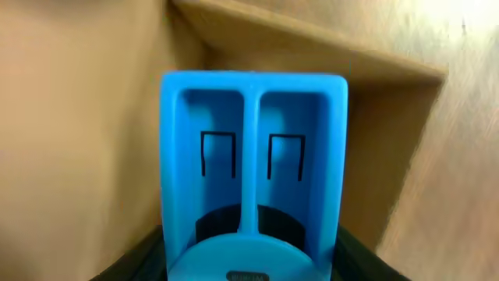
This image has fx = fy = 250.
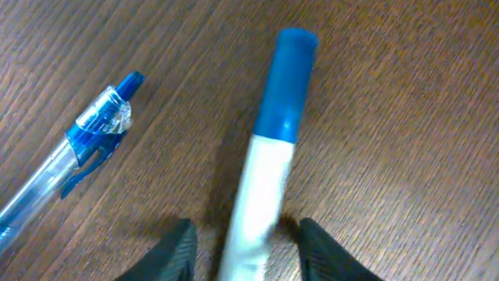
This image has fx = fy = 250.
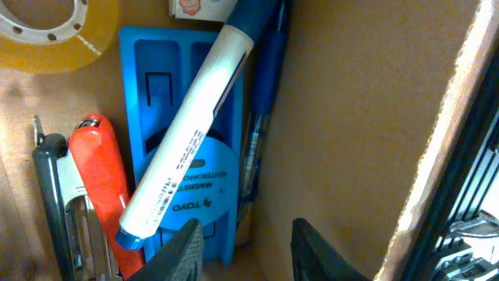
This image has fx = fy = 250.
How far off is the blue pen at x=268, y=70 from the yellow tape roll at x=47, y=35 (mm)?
Approximately 93mm

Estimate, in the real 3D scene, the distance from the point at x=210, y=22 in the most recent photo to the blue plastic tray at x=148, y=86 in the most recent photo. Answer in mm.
Approximately 41mm

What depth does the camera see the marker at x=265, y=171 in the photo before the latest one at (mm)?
Approximately 87mm

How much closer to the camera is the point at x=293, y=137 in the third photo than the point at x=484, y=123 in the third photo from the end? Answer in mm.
83mm

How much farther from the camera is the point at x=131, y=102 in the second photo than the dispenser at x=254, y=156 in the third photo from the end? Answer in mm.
32mm

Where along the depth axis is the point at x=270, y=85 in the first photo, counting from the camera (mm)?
Approximately 67mm

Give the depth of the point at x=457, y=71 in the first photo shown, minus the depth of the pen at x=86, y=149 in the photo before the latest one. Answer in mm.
110mm

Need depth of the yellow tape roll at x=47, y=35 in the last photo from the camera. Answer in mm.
Approximately 96mm

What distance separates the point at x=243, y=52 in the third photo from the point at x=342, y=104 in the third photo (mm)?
Approximately 44mm

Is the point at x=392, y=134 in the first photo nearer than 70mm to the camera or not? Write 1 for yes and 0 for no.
0

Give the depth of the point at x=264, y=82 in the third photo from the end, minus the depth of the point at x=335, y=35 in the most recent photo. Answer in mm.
-25mm

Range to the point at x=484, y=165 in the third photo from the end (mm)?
Approximately 211mm

